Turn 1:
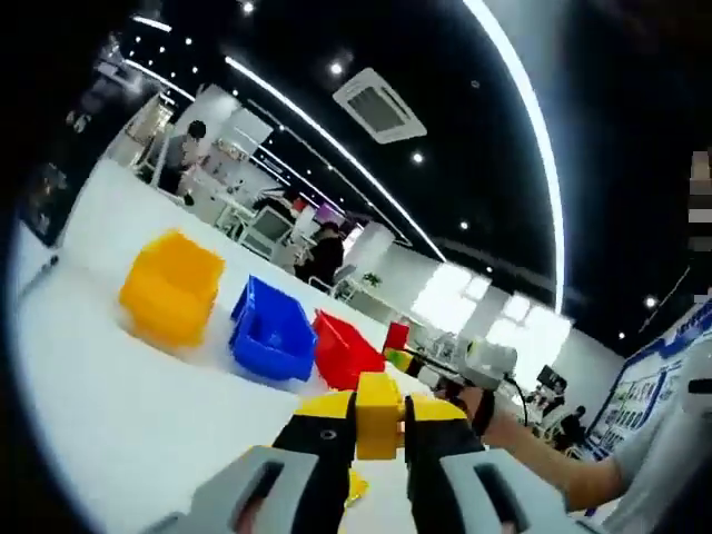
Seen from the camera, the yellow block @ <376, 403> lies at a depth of 9 centimeters.
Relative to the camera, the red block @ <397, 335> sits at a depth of 36 centimeters.
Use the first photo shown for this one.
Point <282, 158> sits 465 centimeters from the camera.
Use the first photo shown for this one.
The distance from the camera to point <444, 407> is 9 centimeters.
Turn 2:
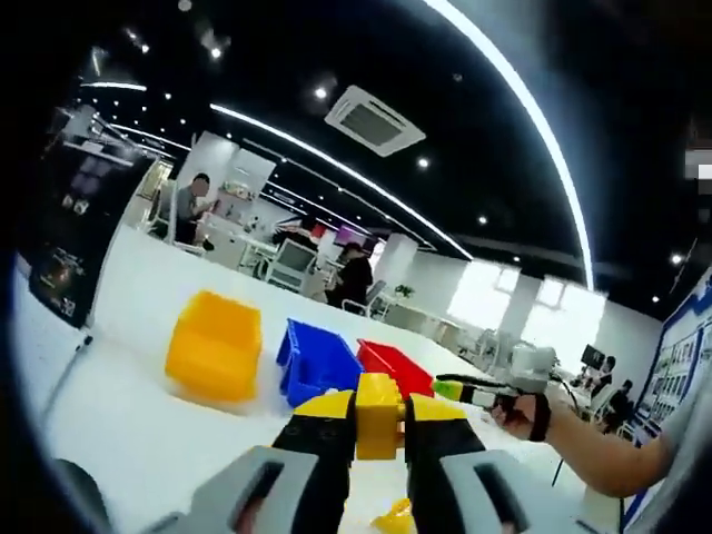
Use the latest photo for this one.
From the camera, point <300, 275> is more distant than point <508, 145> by 83 centimeters.
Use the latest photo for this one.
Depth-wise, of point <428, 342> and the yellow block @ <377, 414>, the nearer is the yellow block @ <377, 414>.
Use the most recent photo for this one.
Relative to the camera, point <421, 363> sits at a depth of 80 centimeters.
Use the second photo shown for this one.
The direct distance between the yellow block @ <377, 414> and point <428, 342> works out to 127 centimeters.
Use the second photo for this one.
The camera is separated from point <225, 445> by 16 centimeters.
